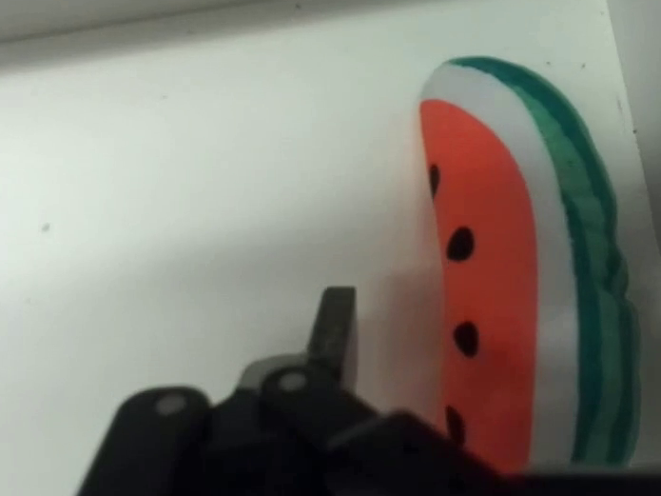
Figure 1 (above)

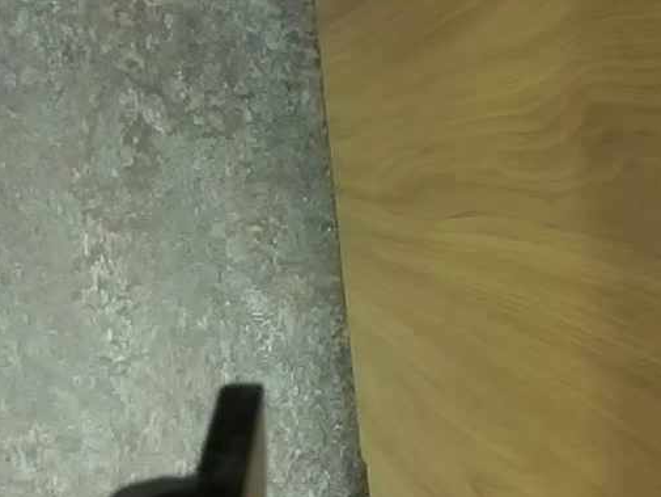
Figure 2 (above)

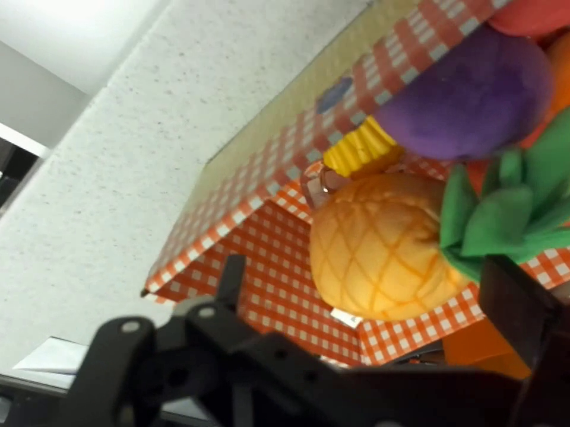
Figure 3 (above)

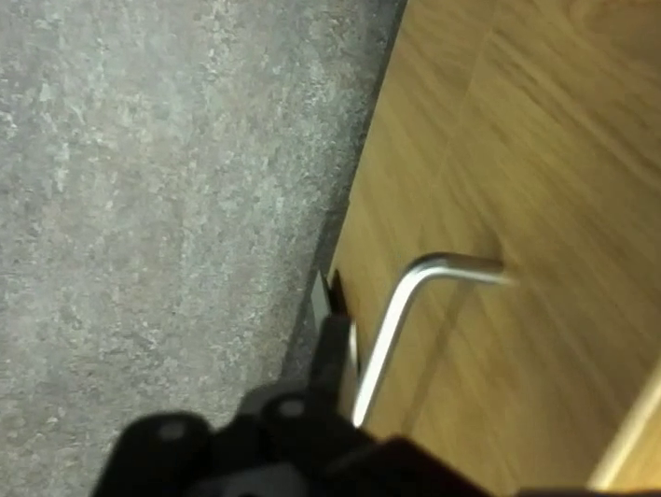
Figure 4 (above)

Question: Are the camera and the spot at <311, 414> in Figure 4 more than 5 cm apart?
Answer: yes

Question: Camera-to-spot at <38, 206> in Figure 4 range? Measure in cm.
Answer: 97.3

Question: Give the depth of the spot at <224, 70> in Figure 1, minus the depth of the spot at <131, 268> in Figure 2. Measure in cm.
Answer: -66.9

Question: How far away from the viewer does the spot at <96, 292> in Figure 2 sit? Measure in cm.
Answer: 85.9

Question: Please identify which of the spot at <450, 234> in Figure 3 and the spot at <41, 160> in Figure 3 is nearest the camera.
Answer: spot at <450, 234> in Figure 3

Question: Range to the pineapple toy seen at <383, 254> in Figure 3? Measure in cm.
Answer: 21.0

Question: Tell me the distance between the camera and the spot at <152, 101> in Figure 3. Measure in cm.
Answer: 24.8

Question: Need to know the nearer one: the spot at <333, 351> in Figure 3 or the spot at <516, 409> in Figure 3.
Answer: spot at <516, 409> in Figure 3

